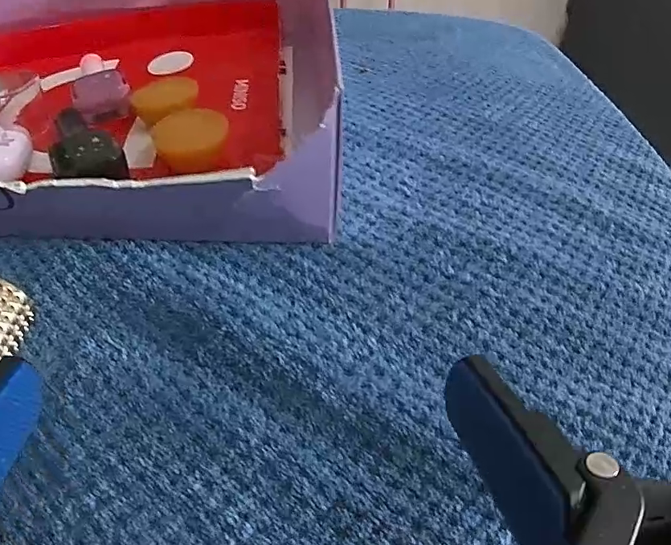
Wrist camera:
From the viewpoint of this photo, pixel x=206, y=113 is 23 cm away.
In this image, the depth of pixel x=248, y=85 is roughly 28 cm.
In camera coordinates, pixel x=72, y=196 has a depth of 16 cm.
